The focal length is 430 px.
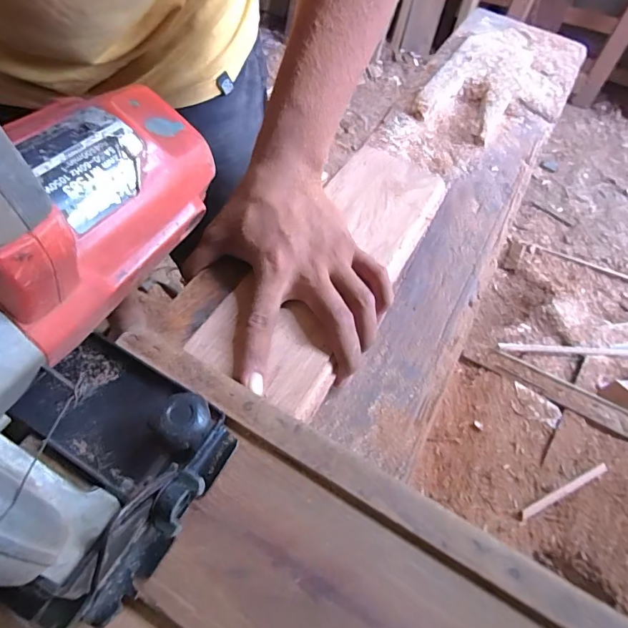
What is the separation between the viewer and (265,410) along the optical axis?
26.5cm

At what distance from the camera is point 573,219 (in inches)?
54.57

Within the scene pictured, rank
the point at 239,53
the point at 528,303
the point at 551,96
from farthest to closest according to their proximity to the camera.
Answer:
1. the point at 528,303
2. the point at 551,96
3. the point at 239,53

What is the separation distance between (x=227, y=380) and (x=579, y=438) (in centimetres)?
76.7

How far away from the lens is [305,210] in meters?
0.329

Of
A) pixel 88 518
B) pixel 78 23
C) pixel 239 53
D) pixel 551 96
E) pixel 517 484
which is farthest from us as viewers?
pixel 517 484

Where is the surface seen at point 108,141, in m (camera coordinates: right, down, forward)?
(-0.100, -0.084, 0.206)

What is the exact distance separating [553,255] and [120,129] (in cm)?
135.5

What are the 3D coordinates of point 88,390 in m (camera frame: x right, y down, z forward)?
(-0.139, 0.047, 0.262)

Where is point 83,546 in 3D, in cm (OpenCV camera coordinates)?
(-10.0, 10.1, 18.4)

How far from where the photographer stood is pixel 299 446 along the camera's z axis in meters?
0.256

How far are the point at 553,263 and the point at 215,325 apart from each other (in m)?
1.237

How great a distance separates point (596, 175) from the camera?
59.67 inches

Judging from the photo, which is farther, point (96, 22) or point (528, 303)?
point (528, 303)

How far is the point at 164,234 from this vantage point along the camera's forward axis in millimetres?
231

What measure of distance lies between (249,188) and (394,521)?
248 mm

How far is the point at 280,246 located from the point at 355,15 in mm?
169

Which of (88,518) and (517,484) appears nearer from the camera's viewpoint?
(88,518)

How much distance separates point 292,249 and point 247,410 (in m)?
0.120

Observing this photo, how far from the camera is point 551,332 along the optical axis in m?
1.013

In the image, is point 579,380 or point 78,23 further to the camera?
point 579,380

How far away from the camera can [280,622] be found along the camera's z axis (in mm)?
214

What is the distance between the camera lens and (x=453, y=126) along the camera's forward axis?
21.66 inches
